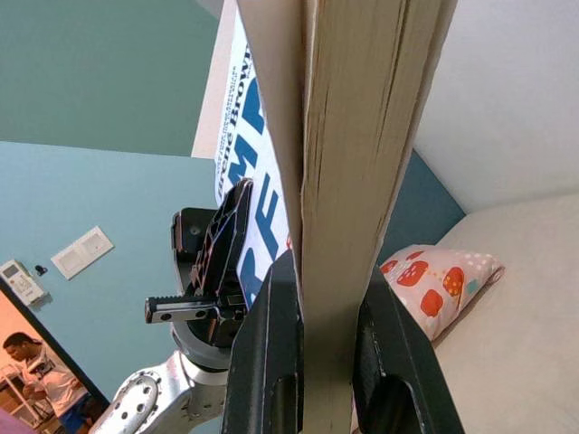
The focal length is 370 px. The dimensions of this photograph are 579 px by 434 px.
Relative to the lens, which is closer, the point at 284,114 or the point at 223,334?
the point at 284,114

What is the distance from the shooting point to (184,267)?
26.6 centimetres

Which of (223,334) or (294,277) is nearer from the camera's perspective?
(294,277)

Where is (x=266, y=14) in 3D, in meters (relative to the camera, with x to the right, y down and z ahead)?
(-0.004, -0.033, 0.061)

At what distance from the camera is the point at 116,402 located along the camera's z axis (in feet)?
0.903

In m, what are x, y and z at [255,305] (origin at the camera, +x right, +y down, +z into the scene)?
(-0.007, 0.019, 0.073)

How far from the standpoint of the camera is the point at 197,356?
0.238m

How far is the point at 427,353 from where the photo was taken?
6.7 centimetres

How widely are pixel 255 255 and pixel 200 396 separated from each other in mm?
147

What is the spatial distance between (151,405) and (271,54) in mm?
258

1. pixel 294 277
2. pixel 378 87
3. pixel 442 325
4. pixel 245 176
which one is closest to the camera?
pixel 378 87

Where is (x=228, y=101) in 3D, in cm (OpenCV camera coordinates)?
(-3.8, -6.8, 22.6)

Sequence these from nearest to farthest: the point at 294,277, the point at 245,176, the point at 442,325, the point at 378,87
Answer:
1. the point at 378,87
2. the point at 294,277
3. the point at 245,176
4. the point at 442,325

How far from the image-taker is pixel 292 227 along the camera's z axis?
0.066 metres

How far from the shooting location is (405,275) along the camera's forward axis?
95.0 centimetres

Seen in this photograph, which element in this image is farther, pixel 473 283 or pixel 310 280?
pixel 473 283

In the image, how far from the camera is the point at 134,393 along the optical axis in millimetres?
251

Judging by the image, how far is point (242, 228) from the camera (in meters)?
0.186

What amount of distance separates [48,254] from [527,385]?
1247mm

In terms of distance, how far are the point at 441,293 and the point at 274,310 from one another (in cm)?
87.2

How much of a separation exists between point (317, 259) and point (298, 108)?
0.087ft

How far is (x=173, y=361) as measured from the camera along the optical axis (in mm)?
259
